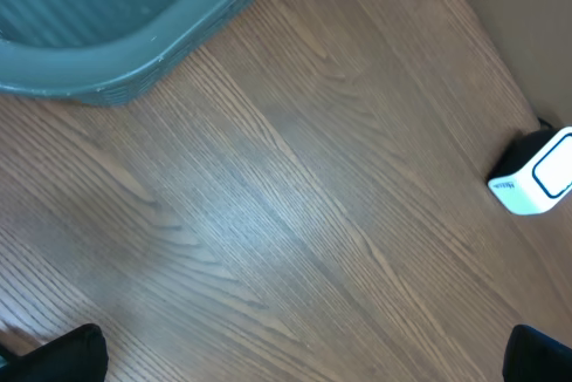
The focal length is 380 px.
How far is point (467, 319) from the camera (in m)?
0.598
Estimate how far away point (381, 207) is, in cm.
53.2
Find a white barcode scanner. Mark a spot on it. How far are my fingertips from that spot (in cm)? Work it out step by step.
Where the fingertips would meet: at (295, 346), depth ≈ 9.5 cm
White barcode scanner: at (545, 163), depth ≈ 54.9 cm
Ahead = object depth - fingertip depth = 54.9 - 9.5 = 45.4 cm
Right of the fingertips ≈ 36.0 cm
Down from the fingertips ≈ -10.5 cm
Straight-line distance = √(ahead² + right² + down²) = √(45.4² + 36.0² + (-10.5)²) = 58.9 cm
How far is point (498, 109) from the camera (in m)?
0.608
